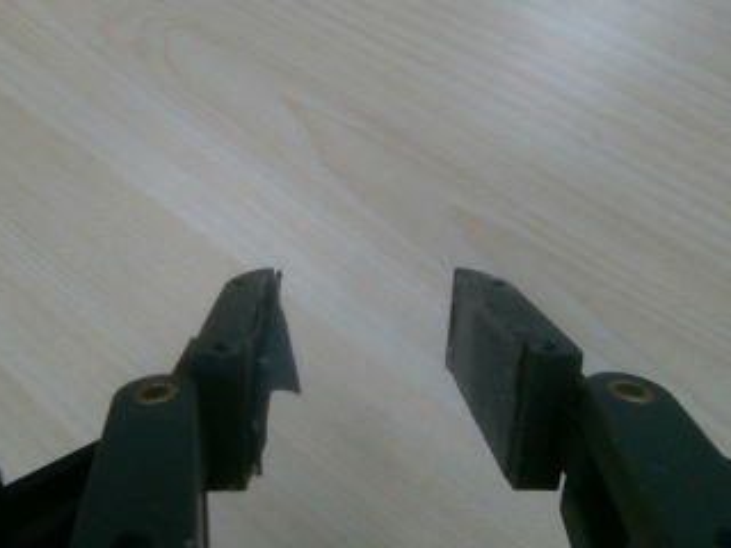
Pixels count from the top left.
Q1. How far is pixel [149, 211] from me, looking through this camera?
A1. Roughly 7.4 inches.

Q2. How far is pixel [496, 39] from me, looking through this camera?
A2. Roughly 9.0 inches.

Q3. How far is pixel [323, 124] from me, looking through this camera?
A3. Roughly 8.2 inches.

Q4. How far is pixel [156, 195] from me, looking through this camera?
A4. Roughly 7.5 inches.

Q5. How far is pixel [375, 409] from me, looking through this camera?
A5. Roughly 6.7 inches.

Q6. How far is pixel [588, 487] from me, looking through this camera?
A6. Roughly 2.7 inches.

